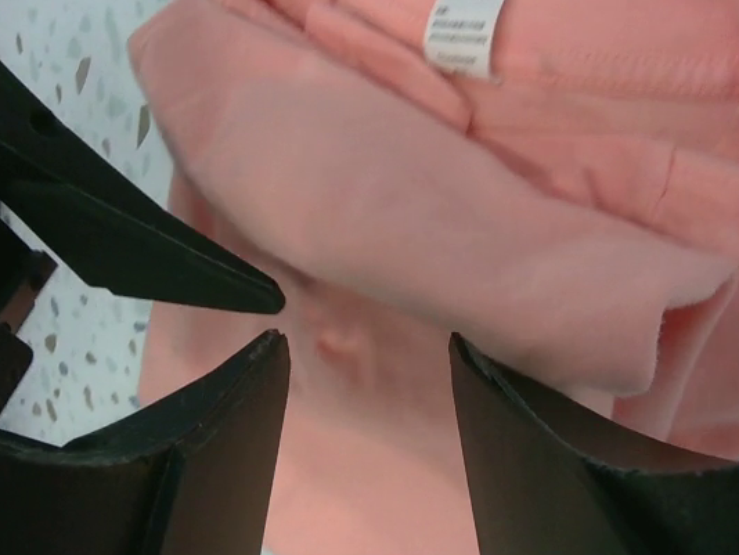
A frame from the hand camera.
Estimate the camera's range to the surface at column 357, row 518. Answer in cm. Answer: About 21.3 cm
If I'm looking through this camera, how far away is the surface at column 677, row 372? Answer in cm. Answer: About 13.6 cm
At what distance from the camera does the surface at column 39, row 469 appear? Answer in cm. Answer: About 4.2 cm
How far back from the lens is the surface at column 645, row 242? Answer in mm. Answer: About 131 mm
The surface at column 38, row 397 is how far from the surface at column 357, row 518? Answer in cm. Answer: About 39.7 cm
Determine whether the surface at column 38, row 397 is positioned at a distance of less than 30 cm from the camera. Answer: No
